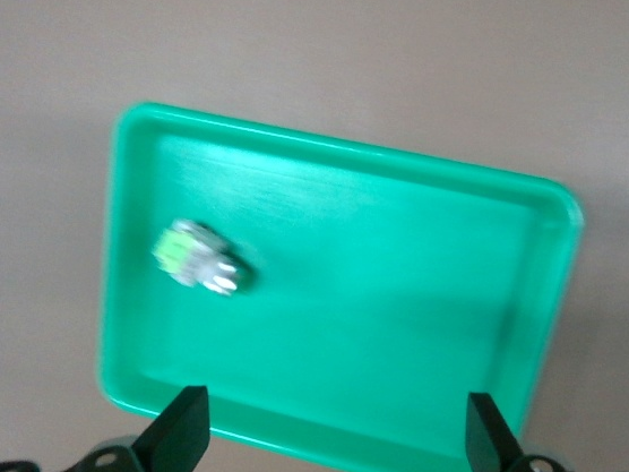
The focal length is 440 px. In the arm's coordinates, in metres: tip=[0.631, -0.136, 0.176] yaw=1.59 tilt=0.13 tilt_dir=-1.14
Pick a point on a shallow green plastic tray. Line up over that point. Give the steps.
Shallow green plastic tray: at (405, 293)
Going straight down, the gripper lands at: (380, 297)
Gap right in the image ≈ 0.019 m
Gap up in the image ≈ 0.004 m
Image right, in the arm's axes = (cos(yaw), sin(yaw)) = (cos(1.59), sin(1.59)) = (-0.019, 1.000)
Image up, in the arm's axes = (-sin(yaw), cos(yaw)) = (-1.000, -0.019)
Move = gap right · image right + gap up · image up = 0.019 · (-0.019, 1.000) + 0.004 · (-1.000, -0.019) = (-0.004, 0.019) m
Goal = tip + move = (0.631, -0.136) + (-0.004, 0.019) = (0.627, -0.117) m
Length of the move = √((-0.004)² + 0.019²) = 0.019 m
Lined up to begin with (within 0.02 m)? 0.019 < 0.02, so yes
